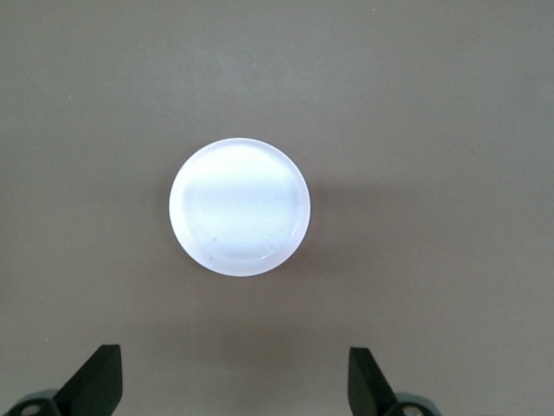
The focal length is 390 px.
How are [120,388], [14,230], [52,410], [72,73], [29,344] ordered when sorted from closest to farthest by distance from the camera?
[52,410] → [120,388] → [72,73] → [14,230] → [29,344]

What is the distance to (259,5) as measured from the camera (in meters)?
0.480

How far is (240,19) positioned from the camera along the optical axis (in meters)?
0.482

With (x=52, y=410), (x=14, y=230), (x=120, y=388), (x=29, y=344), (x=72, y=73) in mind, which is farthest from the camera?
(x=29, y=344)

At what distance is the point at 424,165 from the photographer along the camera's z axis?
52.7 centimetres

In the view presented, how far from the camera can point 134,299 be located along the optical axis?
54.6cm

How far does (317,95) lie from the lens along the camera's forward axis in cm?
50.3

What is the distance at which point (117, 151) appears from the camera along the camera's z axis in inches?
19.91

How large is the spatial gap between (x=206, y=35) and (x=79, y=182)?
25.6 cm

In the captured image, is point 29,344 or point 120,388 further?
point 29,344

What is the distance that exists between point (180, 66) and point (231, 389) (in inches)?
18.36

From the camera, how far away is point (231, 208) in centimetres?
52.2

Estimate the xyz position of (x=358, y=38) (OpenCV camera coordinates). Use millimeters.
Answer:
(102, -213, 492)

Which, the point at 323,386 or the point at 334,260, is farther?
the point at 323,386

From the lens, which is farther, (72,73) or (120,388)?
(72,73)

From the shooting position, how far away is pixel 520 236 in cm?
55.2

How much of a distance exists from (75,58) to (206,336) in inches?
16.31

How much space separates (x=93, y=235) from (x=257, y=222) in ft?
0.749

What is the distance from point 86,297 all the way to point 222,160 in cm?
27.9

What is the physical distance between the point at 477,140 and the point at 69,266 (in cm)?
58.4

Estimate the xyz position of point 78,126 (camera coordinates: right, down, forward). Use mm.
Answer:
(-259, -106, 497)

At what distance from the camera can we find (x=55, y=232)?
52.2cm

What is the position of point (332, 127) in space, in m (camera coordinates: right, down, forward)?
(0.072, -0.105, 0.512)
